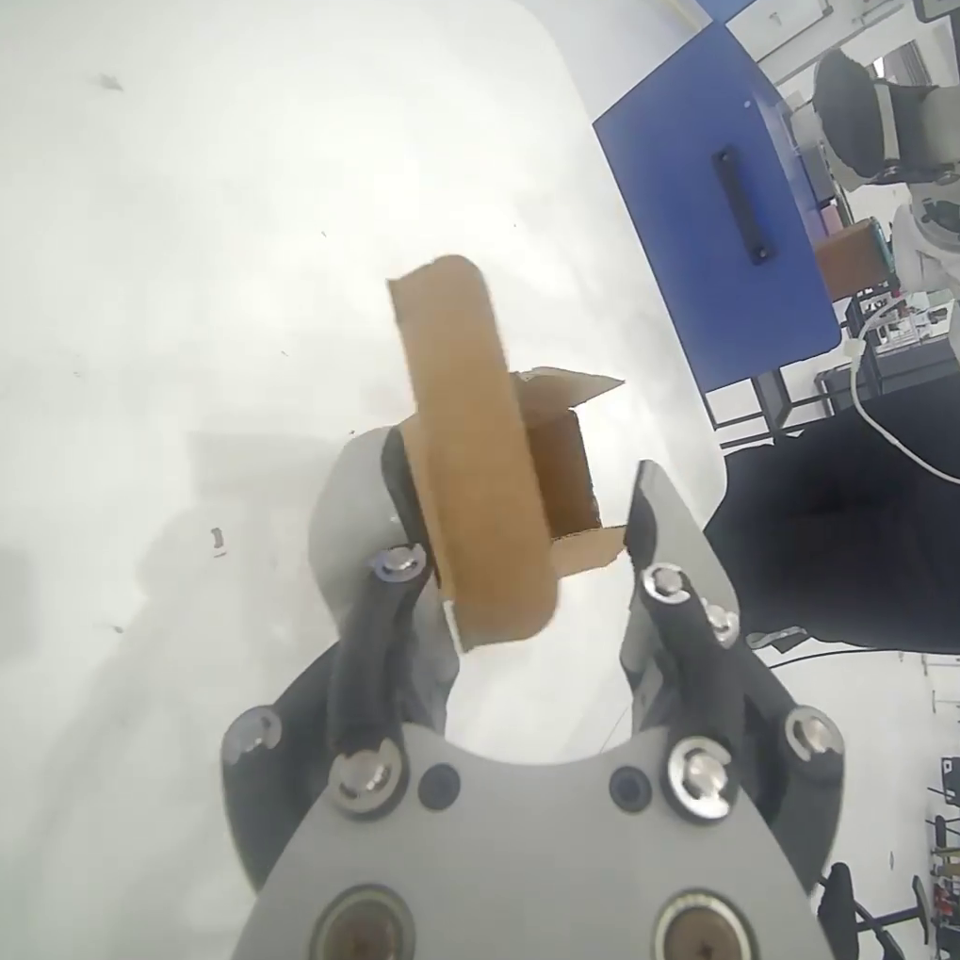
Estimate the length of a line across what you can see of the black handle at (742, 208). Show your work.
Physical span ≈ 14.0 cm
Edge pixels: (721, 149), (763, 262)
Span in the image = √((763 − 721)² + (262 − 149)²) = 121 px
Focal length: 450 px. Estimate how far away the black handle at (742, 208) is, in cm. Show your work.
Depth = focal length × physical span / span in the image = 450 × 14.0 / 121 = 52.1 cm
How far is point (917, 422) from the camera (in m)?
0.59
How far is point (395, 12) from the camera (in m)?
0.31
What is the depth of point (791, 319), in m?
0.56
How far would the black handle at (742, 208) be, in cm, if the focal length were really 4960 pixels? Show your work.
Depth = focal length × physical span / span in the image = 4960 × 14.0 / 121 = 573.9 cm
